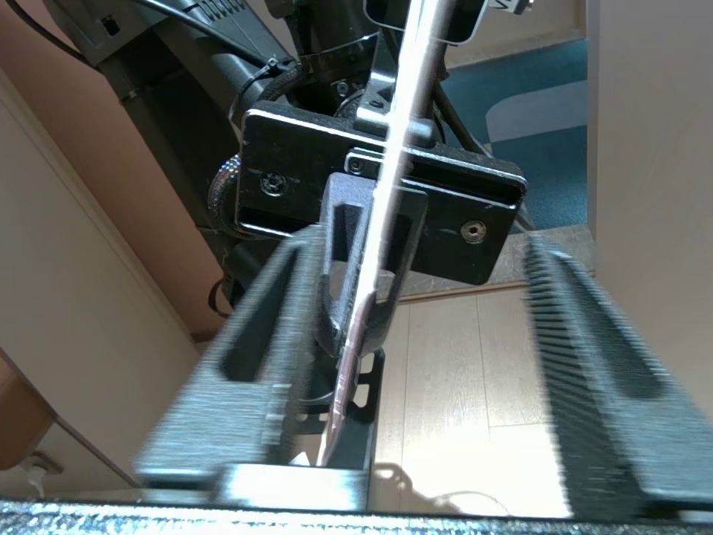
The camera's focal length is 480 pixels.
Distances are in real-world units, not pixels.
### Tell me how far it is between the spot at pixel (x=13, y=357) and the spot at pixel (x=68, y=230).
12.0 in

### The spot at pixel (x=174, y=299) to the spot at pixel (x=521, y=460), how far?
40.2 in

### How far does the camera sit from the spot at pixel (x=174, y=299)?
55.2 in

### Tell me the distance from the viewpoint to the spot at pixel (x=68, y=230).
43.1 in

### I'm wondering how far the spot at pixel (x=483, y=377) is from the spot at pixel (x=533, y=452).
9.0 in

### Does the spot at pixel (x=521, y=460) appear closer to the camera than the spot at pixel (x=483, y=377) in this picture?
yep

### Depth of the spot at pixel (x=533, y=452) from the viewer?
38.2 in

